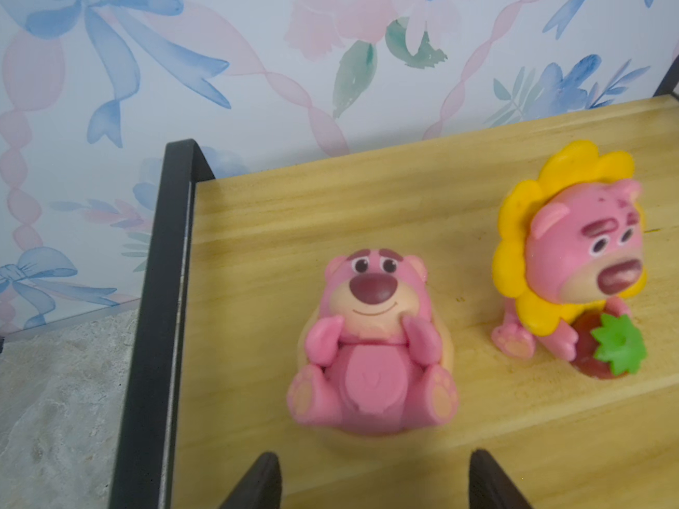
the toppled pink plastic bear figurine at pixel (567,262) offset from fingertips = 0.056 m to the right, 0.045 m up and 0.027 m forward
